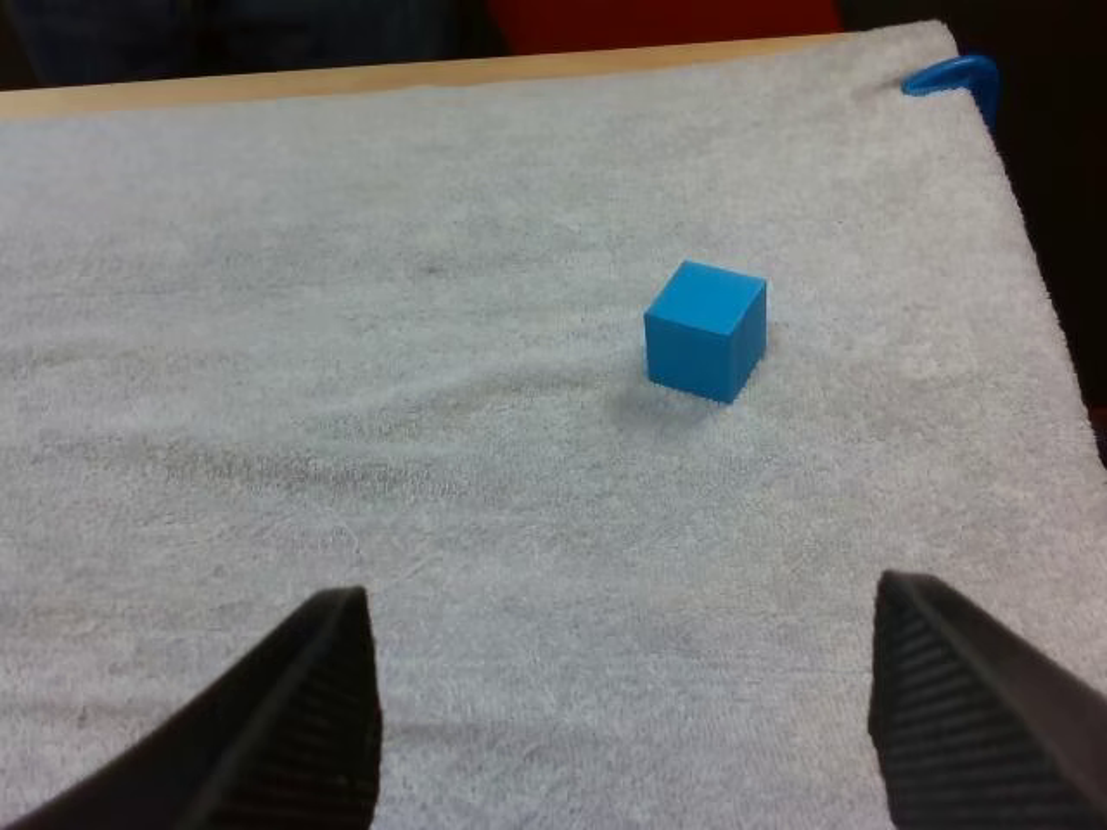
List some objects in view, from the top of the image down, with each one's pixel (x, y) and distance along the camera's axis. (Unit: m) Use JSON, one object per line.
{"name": "blue plastic clamp", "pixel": [979, 75], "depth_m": 0.605}
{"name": "blue cube", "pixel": [706, 329], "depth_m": 0.427}
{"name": "white towel", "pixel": [256, 358], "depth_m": 0.505}

